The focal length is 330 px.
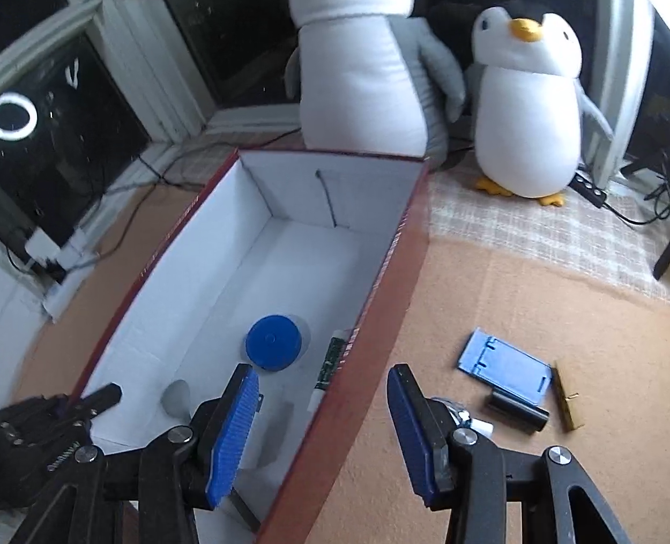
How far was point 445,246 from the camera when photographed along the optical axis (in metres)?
0.31

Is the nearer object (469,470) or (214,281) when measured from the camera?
(469,470)

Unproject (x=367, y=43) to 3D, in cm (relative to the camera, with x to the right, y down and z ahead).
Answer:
(3.3, -21.3, 25.4)

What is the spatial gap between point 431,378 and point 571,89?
293 mm

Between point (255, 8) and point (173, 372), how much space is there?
507 mm

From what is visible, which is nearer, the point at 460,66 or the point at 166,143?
the point at 460,66

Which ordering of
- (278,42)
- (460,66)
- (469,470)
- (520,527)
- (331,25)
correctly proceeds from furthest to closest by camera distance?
(278,42) → (460,66) → (331,25) → (520,527) → (469,470)

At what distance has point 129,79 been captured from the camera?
454 mm

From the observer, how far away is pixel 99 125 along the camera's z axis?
18.37 inches

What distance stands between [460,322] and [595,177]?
28.3 cm

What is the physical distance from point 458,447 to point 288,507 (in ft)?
0.38

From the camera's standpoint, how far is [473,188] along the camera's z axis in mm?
350

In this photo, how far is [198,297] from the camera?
30.3 cm

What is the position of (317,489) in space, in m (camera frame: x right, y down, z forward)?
(-0.010, 0.135, 0.174)

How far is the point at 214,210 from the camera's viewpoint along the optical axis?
298 millimetres

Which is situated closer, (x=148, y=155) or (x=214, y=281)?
(x=214, y=281)

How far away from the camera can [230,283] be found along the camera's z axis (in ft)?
1.11

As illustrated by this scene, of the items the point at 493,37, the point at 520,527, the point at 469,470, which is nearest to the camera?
the point at 469,470

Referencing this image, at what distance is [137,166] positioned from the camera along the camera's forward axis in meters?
0.55

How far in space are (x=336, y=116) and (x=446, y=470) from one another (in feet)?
1.08

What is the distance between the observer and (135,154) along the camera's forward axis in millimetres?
561

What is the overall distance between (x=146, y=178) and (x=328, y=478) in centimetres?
59.9

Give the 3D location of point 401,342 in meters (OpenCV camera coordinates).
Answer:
(0.055, 0.058, 0.267)
